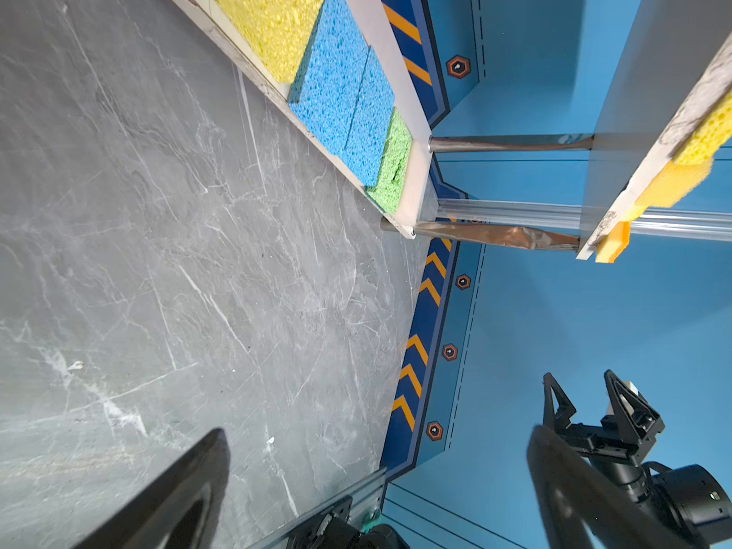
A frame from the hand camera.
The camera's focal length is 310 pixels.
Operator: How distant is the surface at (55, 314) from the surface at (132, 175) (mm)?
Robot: 100 mm
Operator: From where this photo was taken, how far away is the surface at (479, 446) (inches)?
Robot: Around 30.4 in.
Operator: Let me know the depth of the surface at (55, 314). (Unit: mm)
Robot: Estimated at 209 mm.
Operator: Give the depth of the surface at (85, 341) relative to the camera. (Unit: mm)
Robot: Its depth is about 225 mm.
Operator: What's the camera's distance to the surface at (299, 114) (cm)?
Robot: That's 27.2 cm.
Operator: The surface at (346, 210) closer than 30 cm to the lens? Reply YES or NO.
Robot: NO.
